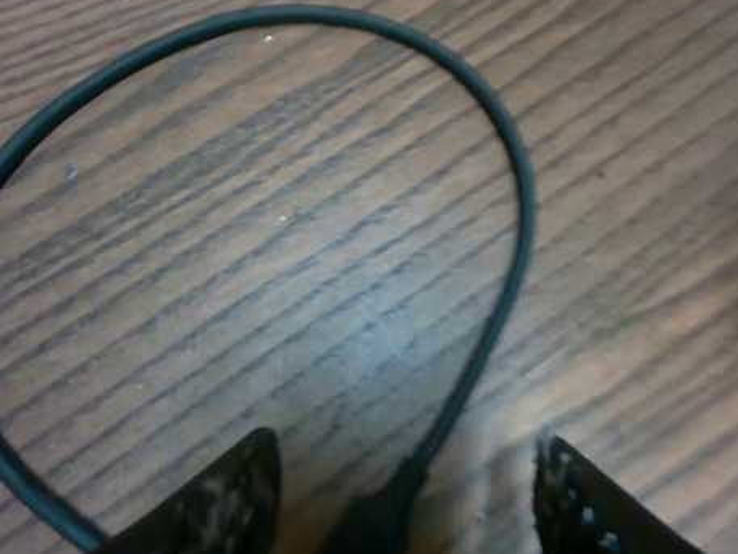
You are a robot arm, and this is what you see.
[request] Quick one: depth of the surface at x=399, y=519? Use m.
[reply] 0.111
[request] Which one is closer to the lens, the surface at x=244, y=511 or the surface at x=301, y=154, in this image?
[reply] surface at x=244, y=511
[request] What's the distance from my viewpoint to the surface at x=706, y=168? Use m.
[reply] 0.140
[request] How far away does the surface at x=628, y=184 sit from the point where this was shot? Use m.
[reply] 0.138
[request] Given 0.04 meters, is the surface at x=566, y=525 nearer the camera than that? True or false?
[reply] false
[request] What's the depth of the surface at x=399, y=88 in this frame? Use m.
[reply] 0.145
